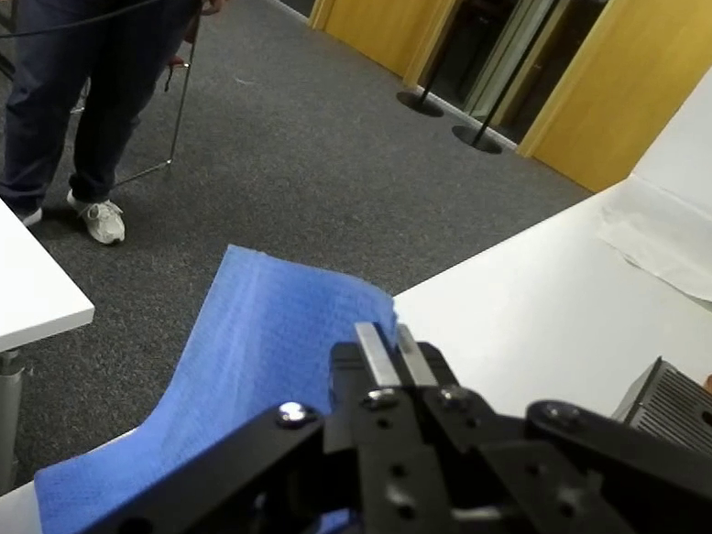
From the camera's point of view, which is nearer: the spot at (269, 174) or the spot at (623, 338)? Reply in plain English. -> The spot at (623, 338) is closer.
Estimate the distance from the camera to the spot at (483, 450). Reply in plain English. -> Around 0.108 m.
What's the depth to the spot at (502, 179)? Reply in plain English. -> Estimated at 3.863 m.
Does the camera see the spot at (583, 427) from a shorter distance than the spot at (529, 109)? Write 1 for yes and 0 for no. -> 1
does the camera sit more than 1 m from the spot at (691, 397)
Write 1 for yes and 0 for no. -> 0
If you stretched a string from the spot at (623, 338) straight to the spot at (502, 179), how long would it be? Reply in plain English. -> 3.198 m or so.
